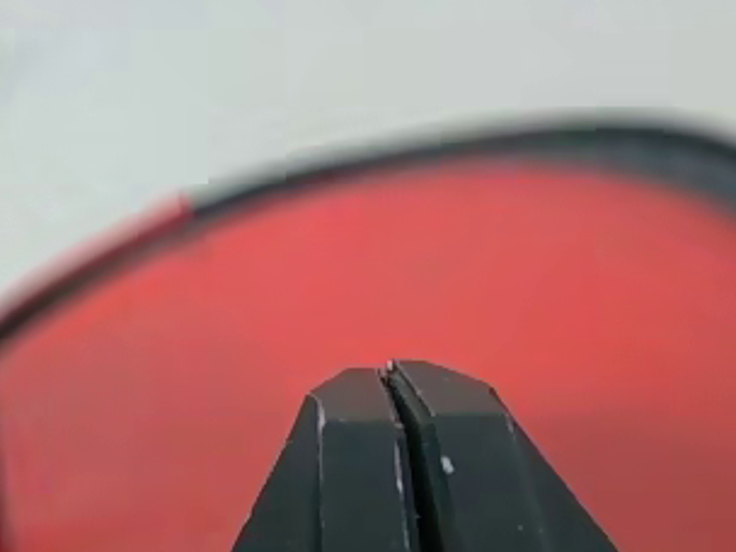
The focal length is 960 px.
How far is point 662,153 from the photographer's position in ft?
0.625

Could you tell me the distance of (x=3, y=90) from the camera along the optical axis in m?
0.279

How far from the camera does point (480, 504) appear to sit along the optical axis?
72mm

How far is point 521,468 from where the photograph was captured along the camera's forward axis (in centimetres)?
7.6
